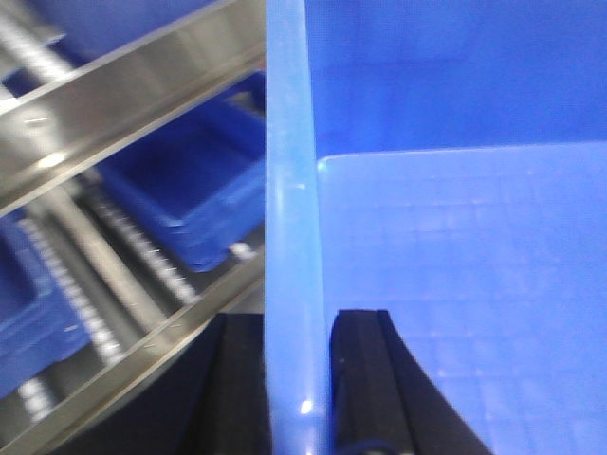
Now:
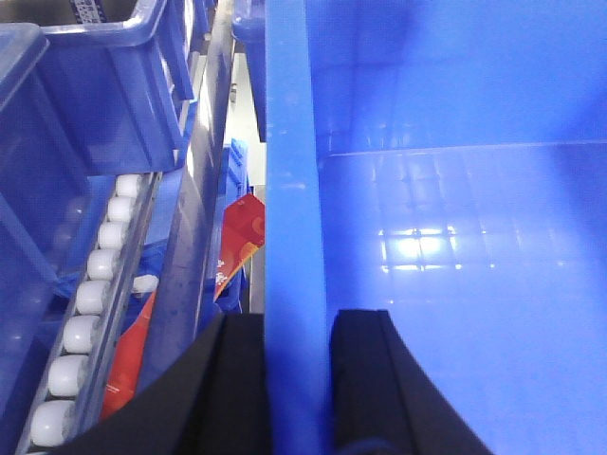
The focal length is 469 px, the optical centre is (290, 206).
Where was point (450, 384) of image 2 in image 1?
[480, 236]
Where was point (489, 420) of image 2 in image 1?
[511, 263]
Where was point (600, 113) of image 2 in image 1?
out of view
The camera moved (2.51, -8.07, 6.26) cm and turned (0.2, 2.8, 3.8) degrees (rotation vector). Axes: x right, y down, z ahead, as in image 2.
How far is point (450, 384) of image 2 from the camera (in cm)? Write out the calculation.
Same point in image 1: (480, 236)
Lens distortion: small
Corrected for the turn = (480, 236) rotated by (-0.2, -2.8, -3.8) degrees = (455, 225)
Shift in y = 225 - 384 = -159 px
Pixels from centre = 225 - 206 = 19 px
Depth = (focal length × move down - pixels from centre × move ahead) / shift = (469 × (-8.07) - 19 × 6.26) / (-159) = (-3784.83 - 118.94) / (-159) = -3903.77 / (-159) = 24.6 cm
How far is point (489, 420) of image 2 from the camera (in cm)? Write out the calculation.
Same point in image 1: (511, 263)
Lens distortion: small
Corrected for the turn = (511, 263) rotated by (-0.2, -2.8, -3.8) degrees = (487, 250)
Shift in y = 250 - 420 = -170 px
Pixels from centre = 250 - 206 = 44 px
Depth = (focal length × move down - pixels from centre × move ahead) / shift = (469 × (-8.07) - 44 × 6.26) / (-170) = (-3784.83 - 275.44) / (-170) = -4060.27 / (-170) = 23.9 cm
